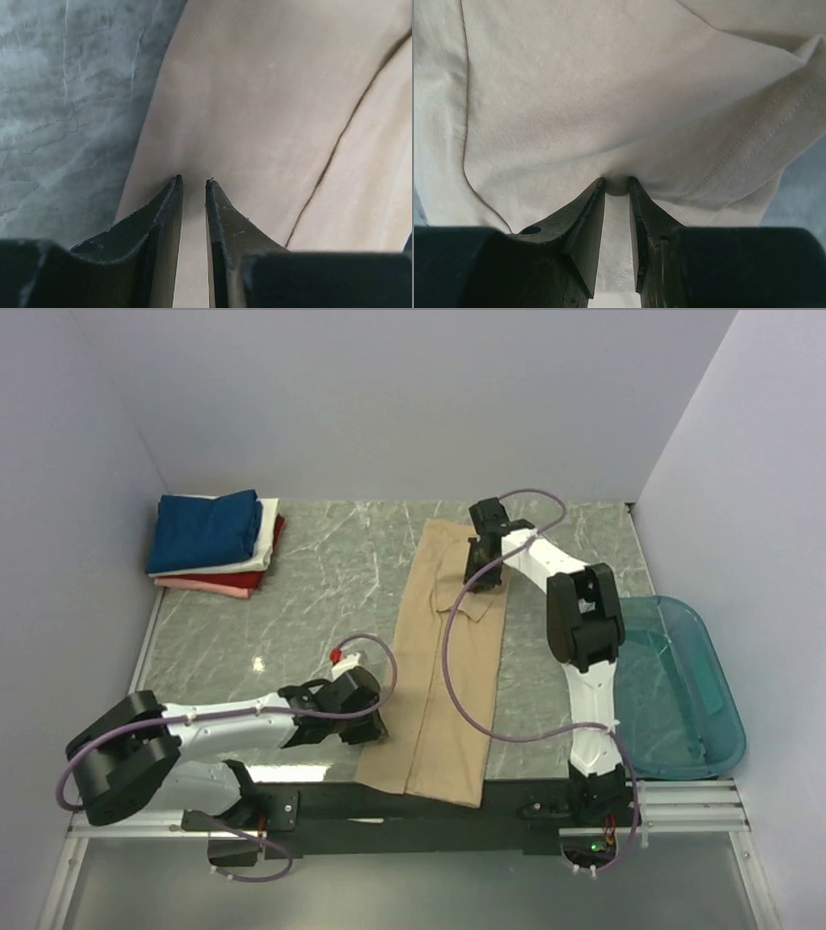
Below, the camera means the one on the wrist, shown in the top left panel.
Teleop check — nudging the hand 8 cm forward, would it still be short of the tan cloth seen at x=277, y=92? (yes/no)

No.

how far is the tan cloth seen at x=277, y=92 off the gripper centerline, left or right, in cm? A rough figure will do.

Right 4 cm.

